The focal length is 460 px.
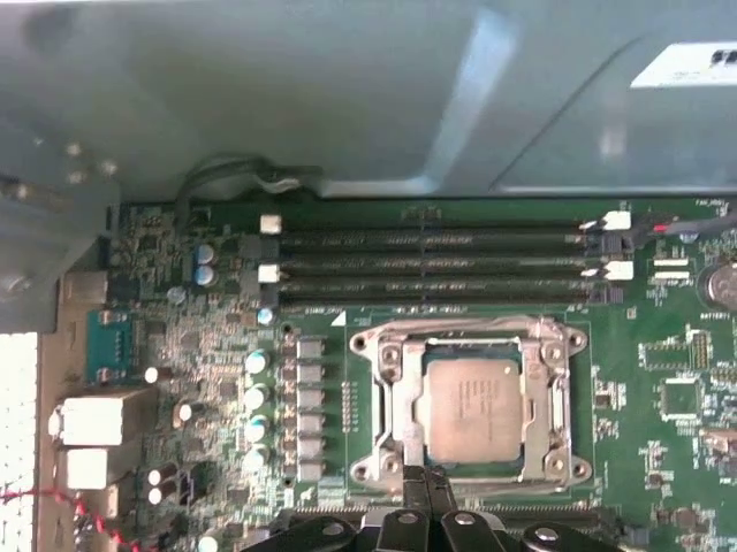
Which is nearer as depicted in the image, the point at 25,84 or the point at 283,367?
the point at 25,84

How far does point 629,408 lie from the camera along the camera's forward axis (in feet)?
0.64

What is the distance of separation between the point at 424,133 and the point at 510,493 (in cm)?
15.1

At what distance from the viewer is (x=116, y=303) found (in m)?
0.20

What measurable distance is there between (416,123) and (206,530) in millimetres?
186

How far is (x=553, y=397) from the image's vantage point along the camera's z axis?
0.627ft

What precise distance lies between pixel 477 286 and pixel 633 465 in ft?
0.33

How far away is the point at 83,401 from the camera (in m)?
0.17

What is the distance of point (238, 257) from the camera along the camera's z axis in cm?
20.2

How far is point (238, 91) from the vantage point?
0.11 meters

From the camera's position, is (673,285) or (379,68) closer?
(379,68)

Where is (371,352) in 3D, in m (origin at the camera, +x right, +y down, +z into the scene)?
(0.001, 0.031, 0.197)

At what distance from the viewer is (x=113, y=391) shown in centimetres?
18.5

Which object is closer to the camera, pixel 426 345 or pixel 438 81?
pixel 438 81

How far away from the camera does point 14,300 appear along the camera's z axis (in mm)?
154

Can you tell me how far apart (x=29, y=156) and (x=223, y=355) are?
105mm

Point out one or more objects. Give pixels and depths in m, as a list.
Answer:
- cpu cover (397, 398): 0.192 m
- green motherboard (656, 460): 0.194 m

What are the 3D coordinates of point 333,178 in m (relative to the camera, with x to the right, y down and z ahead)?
(-0.015, -0.042, 0.187)
